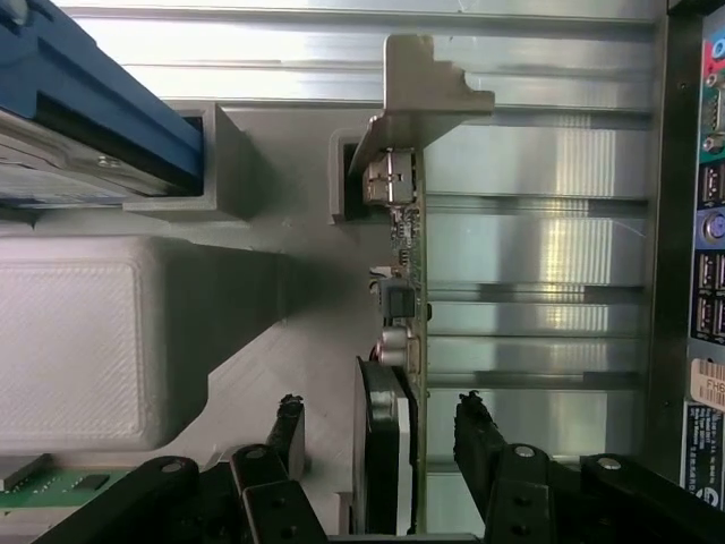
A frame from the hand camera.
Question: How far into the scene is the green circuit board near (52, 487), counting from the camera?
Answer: 7 inches

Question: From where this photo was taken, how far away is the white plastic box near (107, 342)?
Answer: 2 inches

